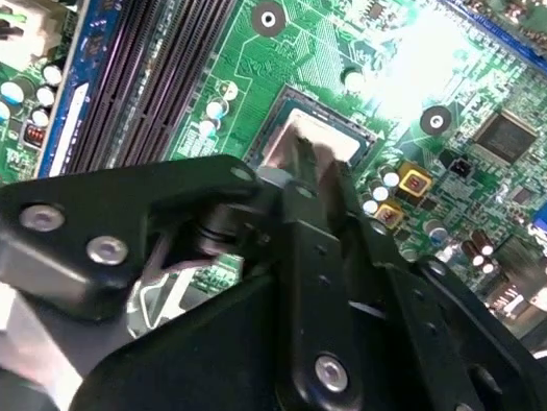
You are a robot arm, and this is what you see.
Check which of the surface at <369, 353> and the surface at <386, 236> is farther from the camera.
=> The surface at <386, 236>.
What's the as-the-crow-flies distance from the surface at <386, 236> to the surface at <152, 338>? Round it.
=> approx 8 cm
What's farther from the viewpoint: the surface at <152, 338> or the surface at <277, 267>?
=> The surface at <277, 267> is deeper.
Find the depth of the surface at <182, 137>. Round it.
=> Maybe 17 cm.
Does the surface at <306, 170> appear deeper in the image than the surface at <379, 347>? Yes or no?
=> yes
